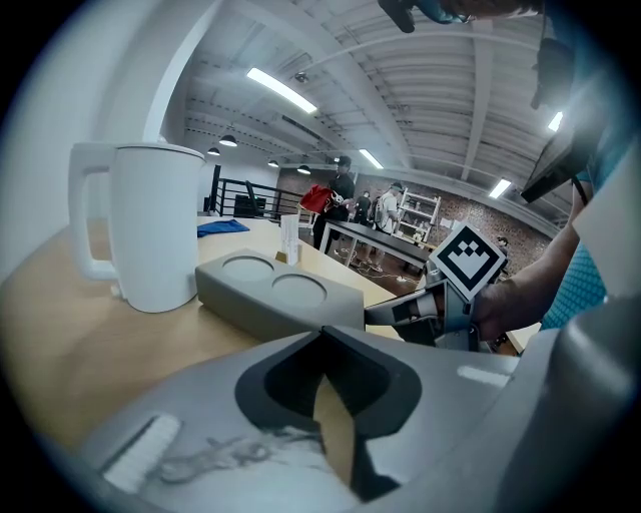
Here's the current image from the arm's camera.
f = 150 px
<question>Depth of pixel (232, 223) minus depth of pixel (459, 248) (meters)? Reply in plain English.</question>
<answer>Pixel (232, 223) is more remote from the camera than pixel (459, 248) by 0.46 m.</answer>
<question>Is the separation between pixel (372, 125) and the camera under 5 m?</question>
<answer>yep</answer>
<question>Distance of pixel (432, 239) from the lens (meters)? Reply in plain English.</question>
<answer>Along the camera's viewing axis, pixel (432, 239) is 3.73 m out.</answer>
